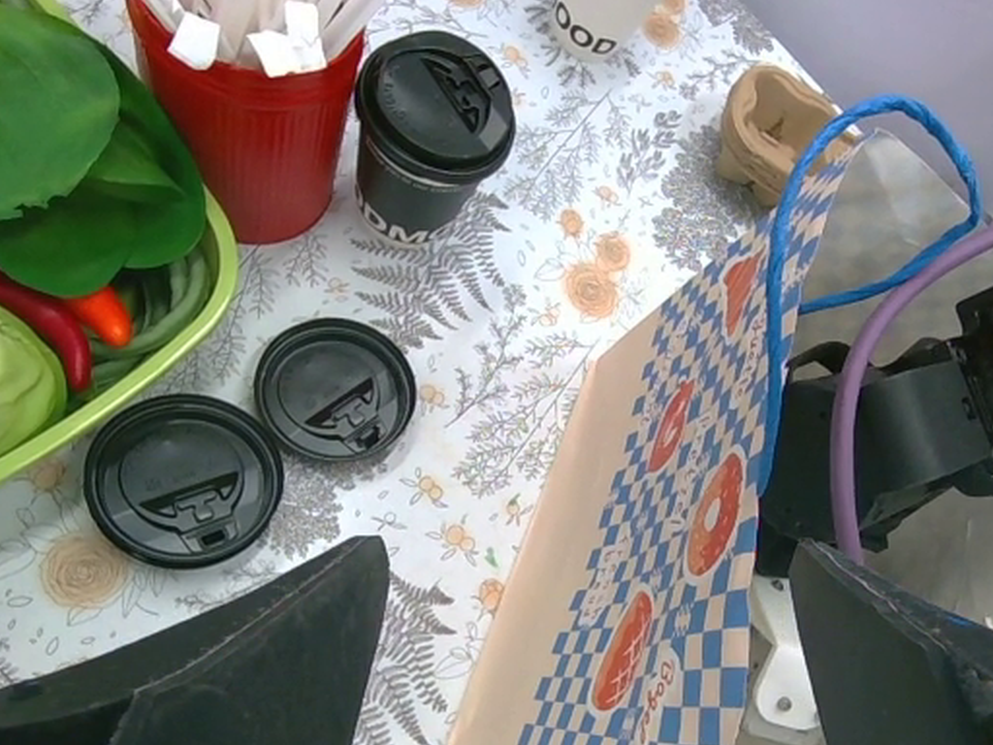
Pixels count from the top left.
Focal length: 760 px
**Question:** Width across the takeout coffee at (437, 117), please. [centimetres] Number only.
**Answer:** 8.3

**Question:** Estimate the distance between the camera and the takeout coffee at (437, 117). [centimetres] Number only.
**Answer:** 41.4

**Question:** quick check: the red straw holder at (264, 136) or the bag at (656, 555) closer to cam?
**Answer:** bag

